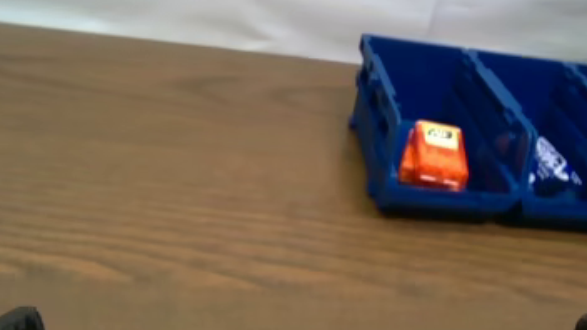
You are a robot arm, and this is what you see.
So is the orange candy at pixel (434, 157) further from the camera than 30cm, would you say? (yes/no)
yes
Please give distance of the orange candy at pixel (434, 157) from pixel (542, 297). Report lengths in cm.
approx 11.7cm
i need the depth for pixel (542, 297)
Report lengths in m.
0.357m, roughly.
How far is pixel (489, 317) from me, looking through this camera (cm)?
33.6cm from the camera.
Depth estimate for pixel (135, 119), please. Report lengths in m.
Approximately 0.459m.
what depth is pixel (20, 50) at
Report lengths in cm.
Pixel (20, 50) sits about 53.1cm away.
